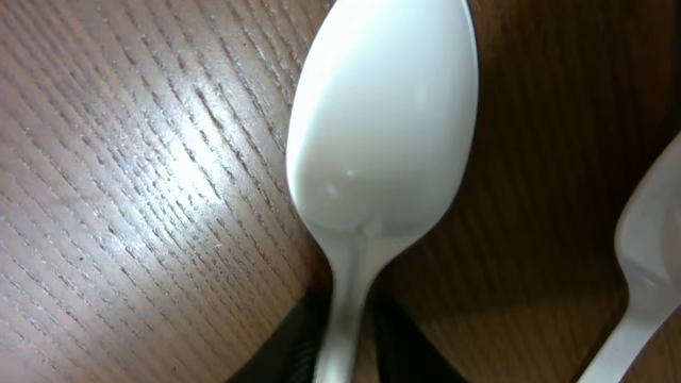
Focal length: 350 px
the spot at [587, 22] z-depth: 6 cm
depth reading for the spot at [117, 140]: 8 cm
less depth (the spot at [583, 111] vs the spot at [472, 286]): the spot at [583, 111]
distance from camera to the spot at [536, 103]: 7 cm
the spot at [282, 130] depth: 7 cm
